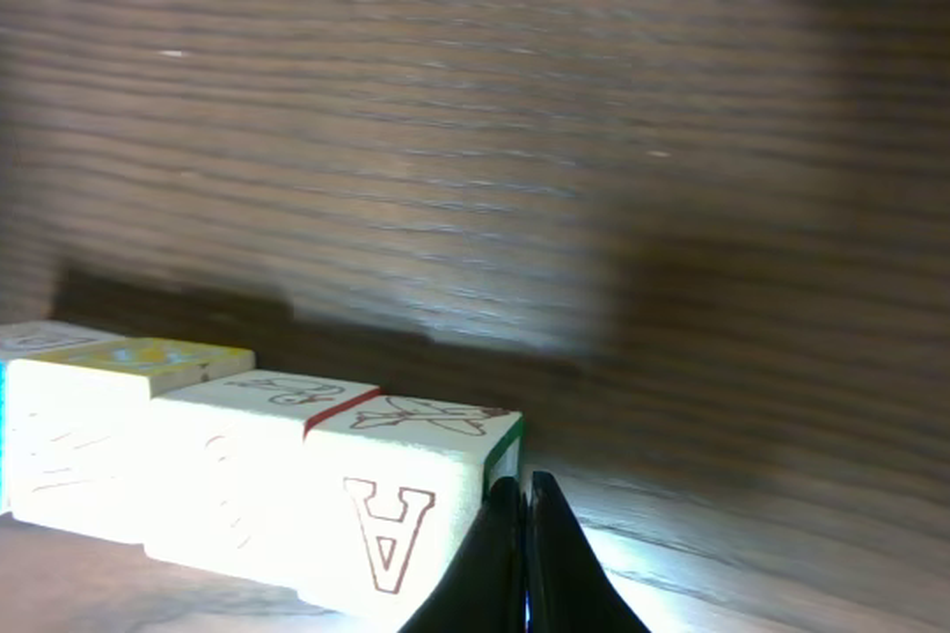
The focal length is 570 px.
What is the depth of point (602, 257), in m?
0.108
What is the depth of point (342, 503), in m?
0.089
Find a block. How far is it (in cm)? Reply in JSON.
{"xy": [83, 389], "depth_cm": 10.0}
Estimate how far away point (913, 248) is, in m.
0.096
